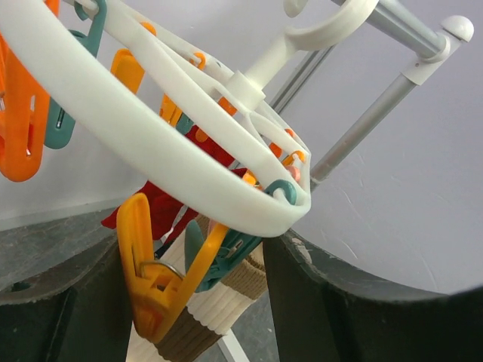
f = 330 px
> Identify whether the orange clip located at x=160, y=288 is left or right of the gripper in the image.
left
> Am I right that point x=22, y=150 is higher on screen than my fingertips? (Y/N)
Y
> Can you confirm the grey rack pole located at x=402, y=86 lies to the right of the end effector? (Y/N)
Y
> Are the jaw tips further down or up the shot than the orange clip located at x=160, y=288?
up
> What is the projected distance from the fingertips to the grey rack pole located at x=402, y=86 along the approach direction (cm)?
roughly 21 cm
